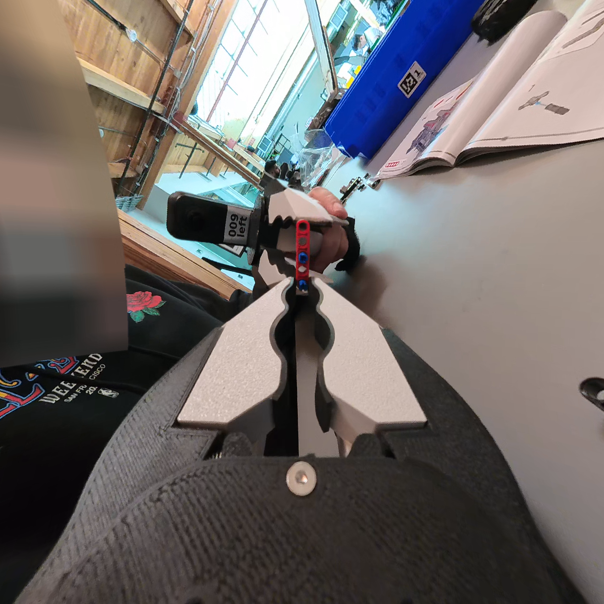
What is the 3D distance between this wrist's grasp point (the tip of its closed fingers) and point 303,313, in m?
0.196

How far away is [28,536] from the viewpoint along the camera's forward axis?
0.167 metres

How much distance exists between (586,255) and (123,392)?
13.15 inches

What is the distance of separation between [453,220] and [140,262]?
3.093 feet

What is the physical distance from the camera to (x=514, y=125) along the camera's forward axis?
0.173m

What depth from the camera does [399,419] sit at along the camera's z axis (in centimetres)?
6.4

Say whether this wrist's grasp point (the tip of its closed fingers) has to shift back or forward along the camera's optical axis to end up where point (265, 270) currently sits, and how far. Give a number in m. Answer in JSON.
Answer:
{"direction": "forward", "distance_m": 0.075}

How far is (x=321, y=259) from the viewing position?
0.829ft

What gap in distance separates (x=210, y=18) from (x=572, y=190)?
5942 mm

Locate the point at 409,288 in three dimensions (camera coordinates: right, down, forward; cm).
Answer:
(8.0, -1.0, 18.9)

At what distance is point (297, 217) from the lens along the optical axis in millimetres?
167

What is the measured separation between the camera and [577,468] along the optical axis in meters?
0.077

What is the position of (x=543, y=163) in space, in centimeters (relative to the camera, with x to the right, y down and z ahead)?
(14.2, -8.2, 14.9)

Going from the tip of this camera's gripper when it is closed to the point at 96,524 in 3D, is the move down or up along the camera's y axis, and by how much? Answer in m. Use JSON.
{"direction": "down", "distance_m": 0.055}

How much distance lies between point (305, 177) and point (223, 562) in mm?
1116

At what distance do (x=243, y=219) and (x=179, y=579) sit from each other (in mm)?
279

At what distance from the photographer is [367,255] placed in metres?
0.281

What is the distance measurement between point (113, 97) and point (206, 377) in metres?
5.363

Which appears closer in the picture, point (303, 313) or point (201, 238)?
point (201, 238)

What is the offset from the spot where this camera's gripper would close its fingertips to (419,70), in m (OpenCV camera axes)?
(0.199, -0.377, 0.276)

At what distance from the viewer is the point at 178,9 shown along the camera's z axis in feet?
11.245

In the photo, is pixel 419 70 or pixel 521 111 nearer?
pixel 521 111

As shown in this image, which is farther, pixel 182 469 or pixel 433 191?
pixel 433 191

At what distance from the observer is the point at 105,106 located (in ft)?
11.877

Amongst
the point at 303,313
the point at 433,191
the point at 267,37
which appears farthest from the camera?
the point at 267,37

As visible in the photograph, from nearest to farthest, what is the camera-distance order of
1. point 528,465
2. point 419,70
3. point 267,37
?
point 528,465, point 419,70, point 267,37

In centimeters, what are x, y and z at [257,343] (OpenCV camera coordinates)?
(-1.5, 1.4, 8.7)
